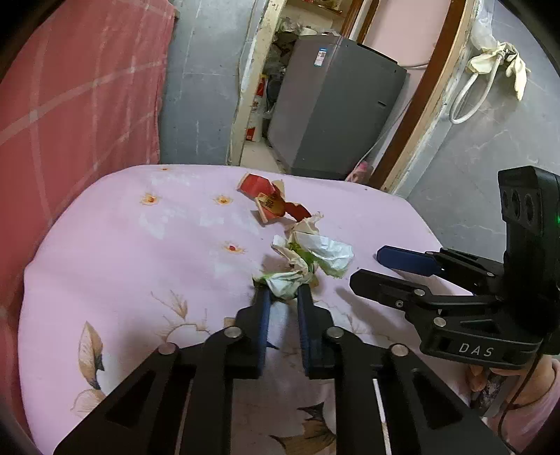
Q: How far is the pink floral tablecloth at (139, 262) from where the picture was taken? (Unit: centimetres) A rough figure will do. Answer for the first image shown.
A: 11 cm.
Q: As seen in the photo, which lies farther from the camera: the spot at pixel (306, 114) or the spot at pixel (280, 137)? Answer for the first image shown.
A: The spot at pixel (280, 137).
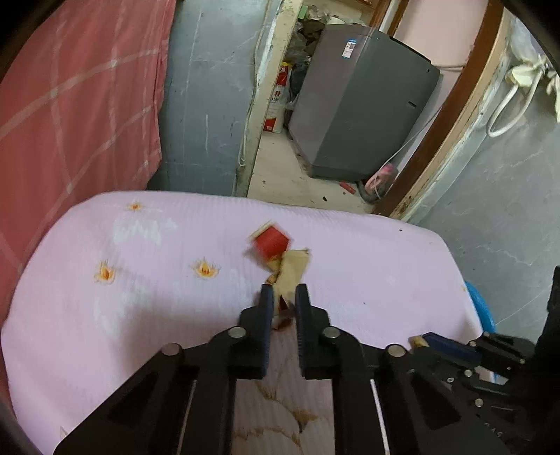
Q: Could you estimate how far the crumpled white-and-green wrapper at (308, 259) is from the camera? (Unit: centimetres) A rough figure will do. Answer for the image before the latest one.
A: 13 cm.
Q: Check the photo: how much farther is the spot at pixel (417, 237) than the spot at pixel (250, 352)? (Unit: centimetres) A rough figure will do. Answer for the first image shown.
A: 16 cm.
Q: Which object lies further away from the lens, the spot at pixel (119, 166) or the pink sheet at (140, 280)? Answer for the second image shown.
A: The spot at pixel (119, 166).
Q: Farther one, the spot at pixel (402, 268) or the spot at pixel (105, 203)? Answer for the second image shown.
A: The spot at pixel (402, 268).
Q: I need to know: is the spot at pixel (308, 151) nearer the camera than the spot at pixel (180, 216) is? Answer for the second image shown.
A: Nope.
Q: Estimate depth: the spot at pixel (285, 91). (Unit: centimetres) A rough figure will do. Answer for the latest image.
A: 114 cm.
